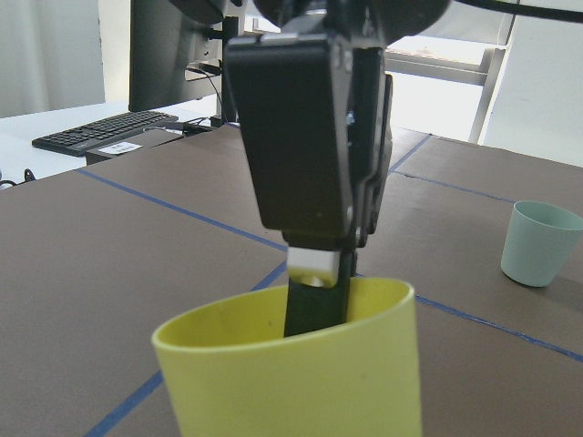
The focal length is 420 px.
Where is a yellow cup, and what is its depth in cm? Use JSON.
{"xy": [240, 380], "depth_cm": 11.5}
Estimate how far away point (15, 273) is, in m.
0.416
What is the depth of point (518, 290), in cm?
49.3
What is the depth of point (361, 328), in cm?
12.0
